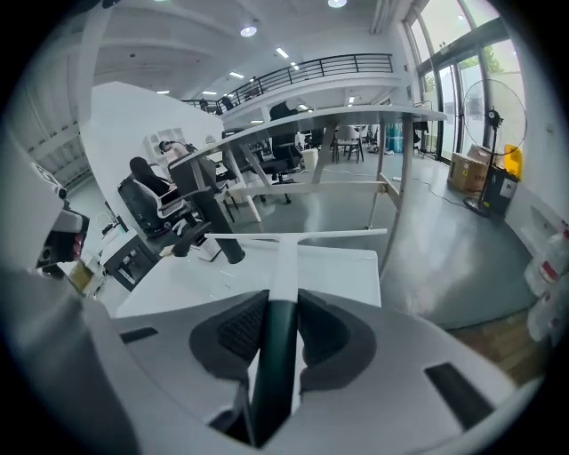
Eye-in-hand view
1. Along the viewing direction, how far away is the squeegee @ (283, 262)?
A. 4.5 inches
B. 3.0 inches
A. 4.5 inches
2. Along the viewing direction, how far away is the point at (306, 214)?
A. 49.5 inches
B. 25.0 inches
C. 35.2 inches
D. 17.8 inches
A. 49.5 inches
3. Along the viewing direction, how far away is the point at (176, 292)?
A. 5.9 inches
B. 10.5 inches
B. 10.5 inches
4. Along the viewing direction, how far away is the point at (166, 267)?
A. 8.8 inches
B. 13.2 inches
B. 13.2 inches
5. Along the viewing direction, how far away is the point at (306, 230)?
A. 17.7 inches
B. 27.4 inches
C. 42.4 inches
C. 42.4 inches
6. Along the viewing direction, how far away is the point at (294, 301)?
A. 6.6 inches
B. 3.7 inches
B. 3.7 inches
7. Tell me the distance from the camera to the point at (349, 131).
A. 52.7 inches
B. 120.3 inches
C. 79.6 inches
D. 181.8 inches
C. 79.6 inches
